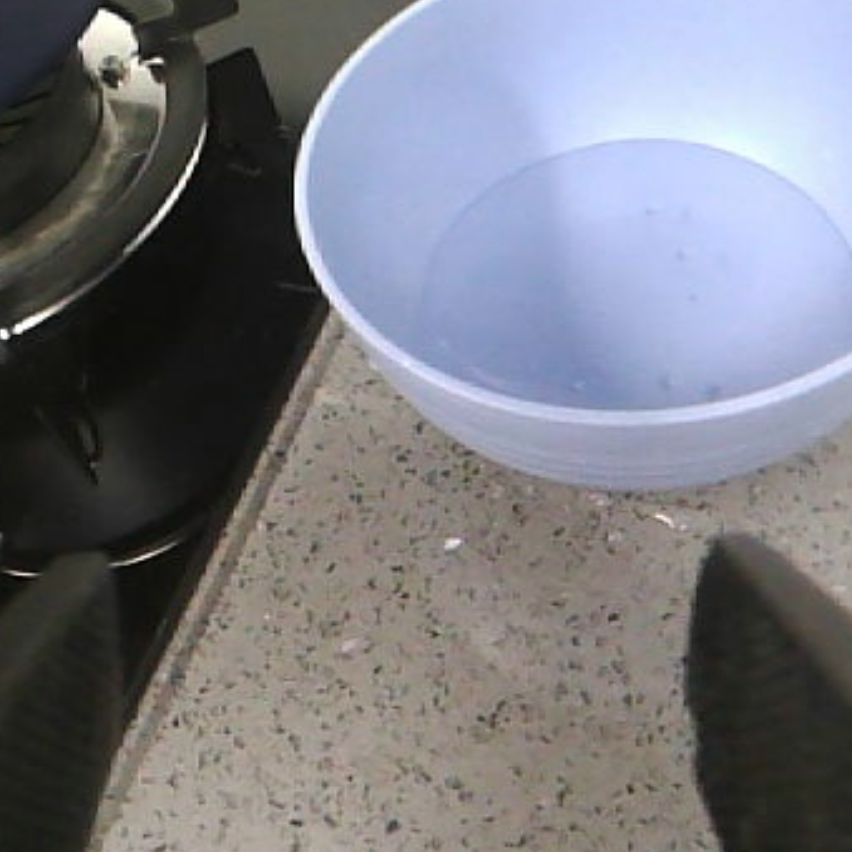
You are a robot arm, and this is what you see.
the lighter blue bowl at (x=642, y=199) distance from fingertips ... 23.6 cm
